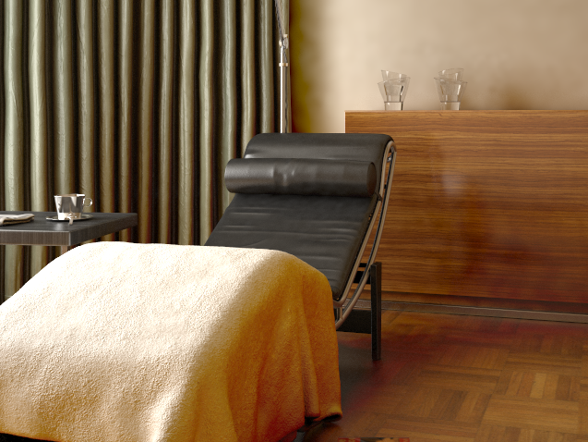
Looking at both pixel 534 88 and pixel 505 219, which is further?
pixel 534 88

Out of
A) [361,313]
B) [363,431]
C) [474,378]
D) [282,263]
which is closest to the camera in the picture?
[282,263]

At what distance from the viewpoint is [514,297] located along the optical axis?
3500 mm

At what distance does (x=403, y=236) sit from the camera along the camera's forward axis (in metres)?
3.64

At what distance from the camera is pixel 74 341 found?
71.7 inches

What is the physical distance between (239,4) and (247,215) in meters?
1.34

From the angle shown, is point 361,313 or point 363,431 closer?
point 363,431

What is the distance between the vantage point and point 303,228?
290 cm

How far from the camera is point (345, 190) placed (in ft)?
9.61

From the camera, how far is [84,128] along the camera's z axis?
3.61m

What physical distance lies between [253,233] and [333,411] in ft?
2.70

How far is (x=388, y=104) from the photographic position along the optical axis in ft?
12.2

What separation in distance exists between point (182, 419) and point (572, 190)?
2.26 metres

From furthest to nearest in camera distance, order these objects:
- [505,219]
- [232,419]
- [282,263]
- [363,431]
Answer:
[505,219] > [363,431] > [282,263] > [232,419]

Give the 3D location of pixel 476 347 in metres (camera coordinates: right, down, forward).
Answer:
(0.69, 0.47, 3.08)

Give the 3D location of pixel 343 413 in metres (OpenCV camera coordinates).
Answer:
(0.15, 0.55, 2.42)

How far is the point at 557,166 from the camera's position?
337cm

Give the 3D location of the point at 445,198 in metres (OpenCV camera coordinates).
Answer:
(0.66, -0.10, 3.56)

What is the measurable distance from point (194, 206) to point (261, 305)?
2066mm

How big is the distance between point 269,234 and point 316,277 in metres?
0.64

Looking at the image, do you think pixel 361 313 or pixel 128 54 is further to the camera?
pixel 128 54

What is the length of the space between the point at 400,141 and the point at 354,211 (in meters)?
0.79

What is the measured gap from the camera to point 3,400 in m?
1.82
